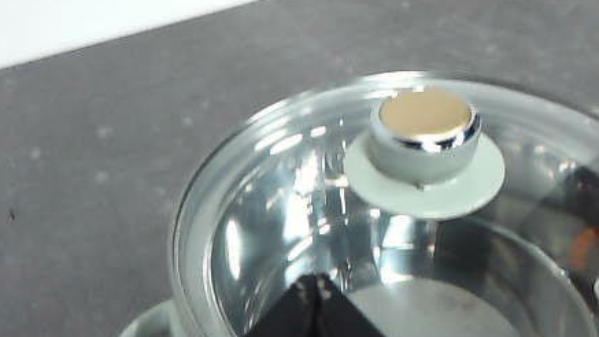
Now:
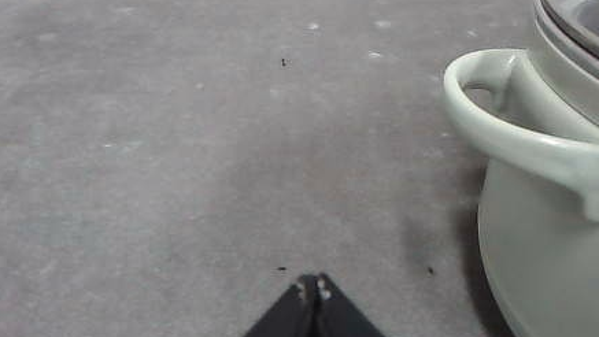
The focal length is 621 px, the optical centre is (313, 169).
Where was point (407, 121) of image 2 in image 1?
[141, 256]
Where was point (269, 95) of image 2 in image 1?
[5, 266]
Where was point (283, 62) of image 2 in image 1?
[11, 216]
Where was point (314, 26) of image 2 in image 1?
[36, 156]
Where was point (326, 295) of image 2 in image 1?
on the gripper
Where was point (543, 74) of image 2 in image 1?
[184, 334]
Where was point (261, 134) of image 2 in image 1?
[5, 323]
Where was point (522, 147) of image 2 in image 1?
out of view
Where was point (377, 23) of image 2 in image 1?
[98, 134]
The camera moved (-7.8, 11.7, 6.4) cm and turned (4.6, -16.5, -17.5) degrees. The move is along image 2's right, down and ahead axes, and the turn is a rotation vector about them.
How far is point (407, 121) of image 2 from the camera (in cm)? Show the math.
In image 1: (141, 256)
Lens distortion: small
Corrected for the turn = (141, 256) rotated by (-4.6, 16.5, 17.5) degrees = (296, 275)
Parallax in y = 275 - 121 = 154 px
Pixels from centre = 275 - 169 = 106 px
Depth = (focal length * move down - pixels from centre * move ahead) / parallax = (621 * 11.7 - 106 * 6.4) / 154 = (7265.7 - 678.4) / 154 = 6587.3 / 154 = 42.8 cm
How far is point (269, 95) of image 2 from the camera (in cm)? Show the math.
In image 1: (5, 266)
Lens distortion: small
Corrected for the turn = (5, 266) rotated by (-4.6, 16.5, 17.5) degrees = (180, 242)
Parallax in y = 242 - 95 = 147 px
Pixels from centre = 242 - 169 = 73 px
Depth = (focal length * move down - pixels from centre * move ahead) / parallax = (621 * 11.7 - 73 * 6.4) / 147 = (7265.7 - 467.2) / 147 = 6798.5 / 147 = 46.2 cm
